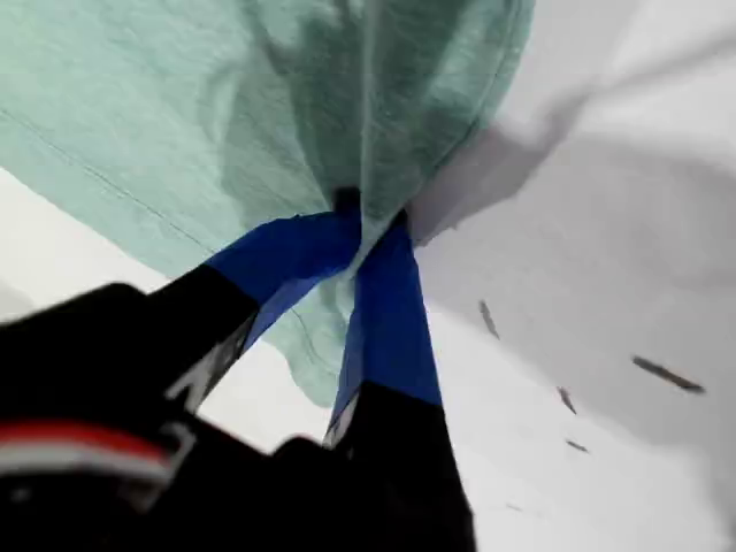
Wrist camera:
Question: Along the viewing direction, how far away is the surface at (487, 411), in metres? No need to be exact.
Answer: 0.18 metres.

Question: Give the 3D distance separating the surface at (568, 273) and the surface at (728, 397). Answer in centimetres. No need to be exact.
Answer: 5 centimetres.

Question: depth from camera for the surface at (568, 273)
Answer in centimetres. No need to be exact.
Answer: 13 centimetres.

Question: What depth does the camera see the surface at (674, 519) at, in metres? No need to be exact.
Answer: 0.16 metres.

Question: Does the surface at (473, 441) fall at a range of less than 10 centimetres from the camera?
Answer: No.

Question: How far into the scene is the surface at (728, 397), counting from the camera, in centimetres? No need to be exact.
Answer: 13 centimetres.

